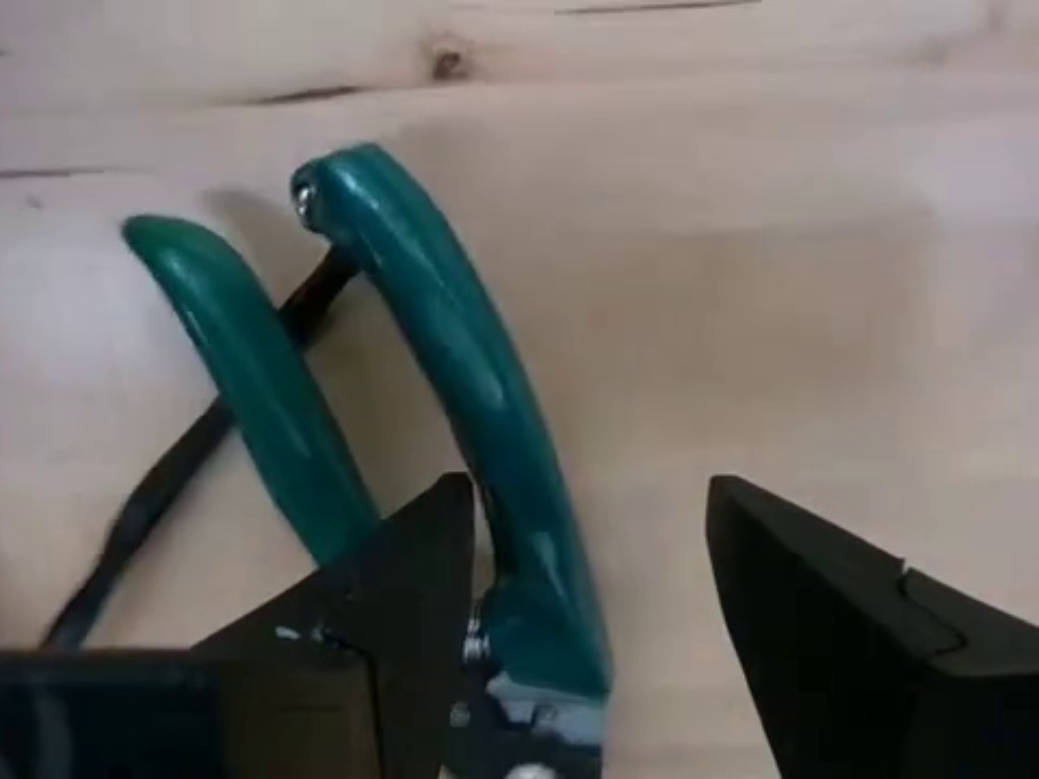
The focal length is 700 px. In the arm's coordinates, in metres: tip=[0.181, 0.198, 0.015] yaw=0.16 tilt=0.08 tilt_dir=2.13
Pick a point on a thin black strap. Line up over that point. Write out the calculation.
Thin black strap: at (152, 520)
Where the gripper would land: (583, 476)
Offset right in the image ≈ -0.083 m
Offset up in the image ≈ -0.011 m
Image right, in the arm's axes = (cos(yaw), sin(yaw)) = (cos(0.16), sin(0.16)) = (0.987, 0.159)
Image up, in the arm's axes = (-sin(yaw), cos(yaw)) = (-0.159, 0.987)
Move = offset right × image right + offset up × image up = -0.083 × (0.987, 0.159) + (-0.011) × (-0.159, 0.987) = (-0.080, -0.024) m
Goal = tip + move = (0.181, 0.198) + (-0.080, -0.024) = (0.101, 0.174) m
Length of the move = √((-0.080)² + (-0.024)²) = 0.084 m
Already lined up (within 0.02 m)? 0.084 ≥ 0.02, so no
